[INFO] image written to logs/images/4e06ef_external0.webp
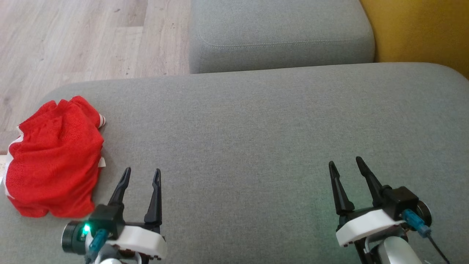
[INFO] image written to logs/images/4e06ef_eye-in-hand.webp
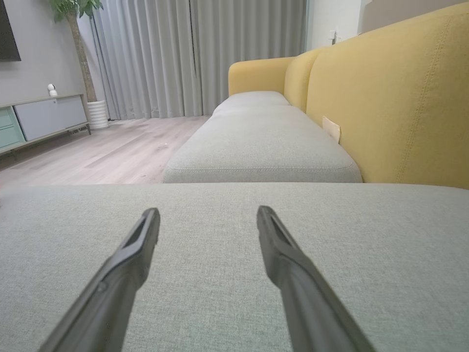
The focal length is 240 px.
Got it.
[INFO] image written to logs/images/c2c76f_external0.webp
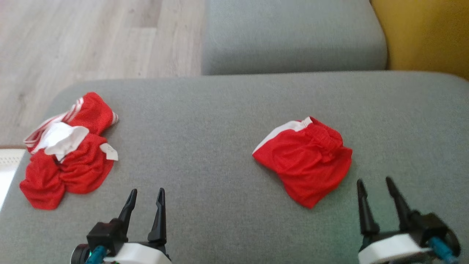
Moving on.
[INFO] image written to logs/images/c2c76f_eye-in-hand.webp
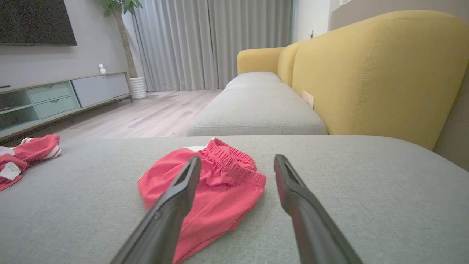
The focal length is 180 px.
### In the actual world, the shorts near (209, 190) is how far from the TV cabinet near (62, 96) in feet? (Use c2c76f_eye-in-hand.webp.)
8.4

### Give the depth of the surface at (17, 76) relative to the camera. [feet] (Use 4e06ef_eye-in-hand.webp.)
7.5

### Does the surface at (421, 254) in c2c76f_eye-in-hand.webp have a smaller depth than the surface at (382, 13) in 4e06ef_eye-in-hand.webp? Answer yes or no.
Yes

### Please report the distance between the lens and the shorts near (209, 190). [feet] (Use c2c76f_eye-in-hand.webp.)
0.7

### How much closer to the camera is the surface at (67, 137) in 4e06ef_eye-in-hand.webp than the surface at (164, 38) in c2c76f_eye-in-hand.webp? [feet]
2.1

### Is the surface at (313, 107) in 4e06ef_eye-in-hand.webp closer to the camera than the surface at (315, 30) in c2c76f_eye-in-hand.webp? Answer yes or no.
Yes

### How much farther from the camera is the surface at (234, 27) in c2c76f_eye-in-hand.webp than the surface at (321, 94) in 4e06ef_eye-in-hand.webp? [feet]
7.0

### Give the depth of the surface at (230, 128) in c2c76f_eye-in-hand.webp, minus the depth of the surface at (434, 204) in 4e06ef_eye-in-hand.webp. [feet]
1.0

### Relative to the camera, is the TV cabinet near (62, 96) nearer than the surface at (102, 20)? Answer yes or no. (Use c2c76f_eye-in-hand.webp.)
Yes

